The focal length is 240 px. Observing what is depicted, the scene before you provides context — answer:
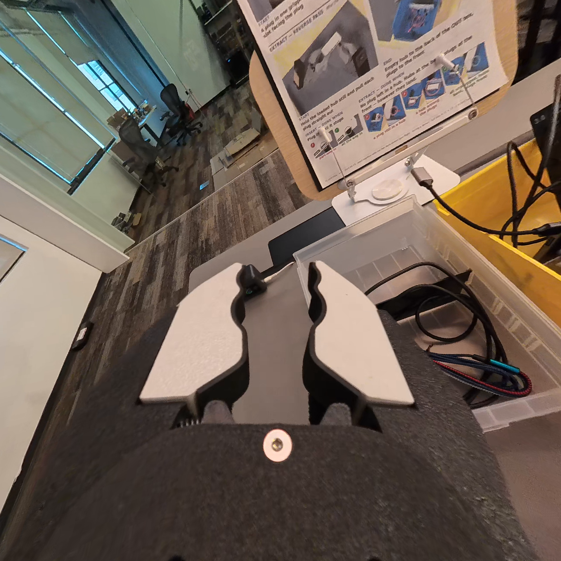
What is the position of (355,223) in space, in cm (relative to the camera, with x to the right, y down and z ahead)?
(12.1, -9.1, 38.1)

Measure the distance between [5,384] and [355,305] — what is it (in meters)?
2.892

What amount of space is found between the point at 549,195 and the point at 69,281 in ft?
11.722

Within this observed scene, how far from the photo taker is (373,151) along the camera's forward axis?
1.227ft

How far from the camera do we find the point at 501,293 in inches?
10.15

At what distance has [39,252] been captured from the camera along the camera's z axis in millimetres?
2494

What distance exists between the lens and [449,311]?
1.140 feet

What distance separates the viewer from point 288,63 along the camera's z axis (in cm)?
32.5

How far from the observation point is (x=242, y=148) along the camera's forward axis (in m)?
3.150

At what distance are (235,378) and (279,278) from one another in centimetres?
47.5

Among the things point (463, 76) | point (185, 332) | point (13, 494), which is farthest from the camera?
point (13, 494)

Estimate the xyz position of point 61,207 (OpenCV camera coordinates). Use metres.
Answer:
(-2.501, -0.830, 2.691)

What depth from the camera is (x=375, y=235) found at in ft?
1.325

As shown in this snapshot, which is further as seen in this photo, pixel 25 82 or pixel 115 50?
pixel 115 50

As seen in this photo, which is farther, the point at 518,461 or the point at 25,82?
the point at 25,82

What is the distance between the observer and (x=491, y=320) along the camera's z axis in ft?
1.009

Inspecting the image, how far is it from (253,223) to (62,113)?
14.391 feet
